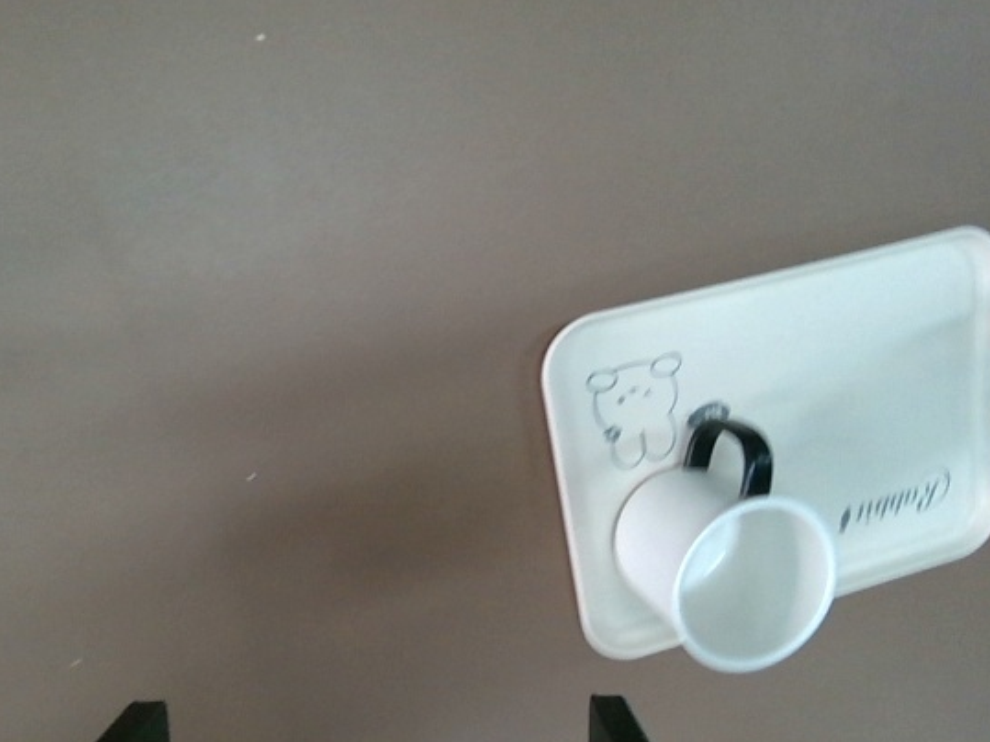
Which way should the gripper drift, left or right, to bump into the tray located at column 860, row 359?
right
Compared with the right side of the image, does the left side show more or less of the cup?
less
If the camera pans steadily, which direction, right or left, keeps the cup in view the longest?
right
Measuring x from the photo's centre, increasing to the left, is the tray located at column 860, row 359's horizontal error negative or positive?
negative
